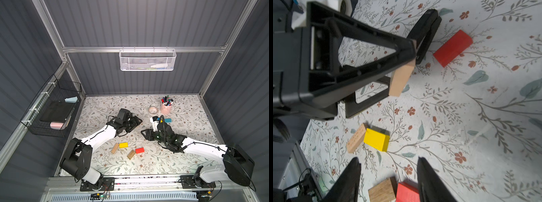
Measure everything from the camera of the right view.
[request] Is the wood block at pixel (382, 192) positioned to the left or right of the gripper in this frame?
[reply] left
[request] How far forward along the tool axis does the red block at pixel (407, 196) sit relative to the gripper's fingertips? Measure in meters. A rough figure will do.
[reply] 0.05 meters
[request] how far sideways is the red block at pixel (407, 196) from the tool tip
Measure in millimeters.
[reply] 27 millimeters right
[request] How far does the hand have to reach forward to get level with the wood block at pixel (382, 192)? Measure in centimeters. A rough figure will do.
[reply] 7 centimeters
